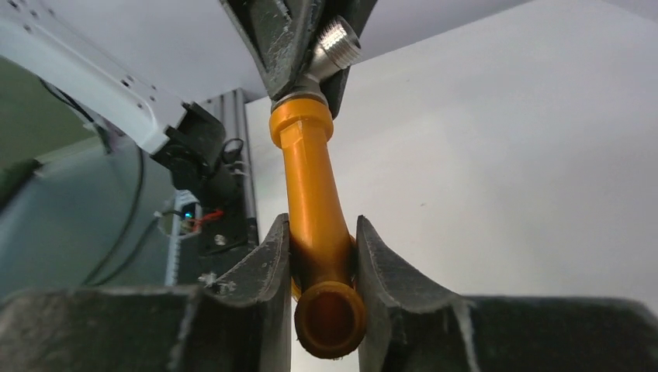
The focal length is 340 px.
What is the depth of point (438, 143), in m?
0.48
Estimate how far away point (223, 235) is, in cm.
45.7
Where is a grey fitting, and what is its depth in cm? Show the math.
Pixel: (337, 50)
Edges: (310, 73), (353, 31)
Span in pixels = sqrt((353 - 310)**2 + (73 - 31)**2) = 60 px
True span ~ 2.7 cm
Distance from the camera = focal length * true span / span in pixels = 340 * 2.7 / 60 = 15.3 cm
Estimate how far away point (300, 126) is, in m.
0.13
